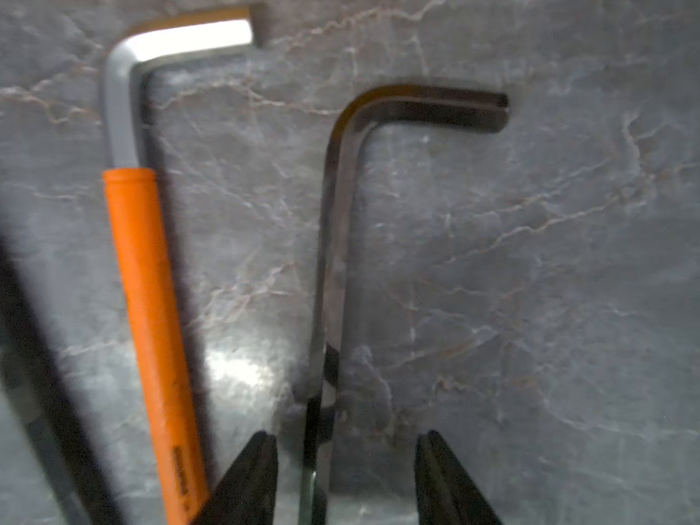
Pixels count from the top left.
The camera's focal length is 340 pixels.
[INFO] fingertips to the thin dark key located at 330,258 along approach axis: 22 mm
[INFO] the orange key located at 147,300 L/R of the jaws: Left
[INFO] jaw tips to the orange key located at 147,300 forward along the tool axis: 12 mm
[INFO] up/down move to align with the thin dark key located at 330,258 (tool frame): 46 mm up
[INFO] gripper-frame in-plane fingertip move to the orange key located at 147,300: 51 mm left / 40 mm up
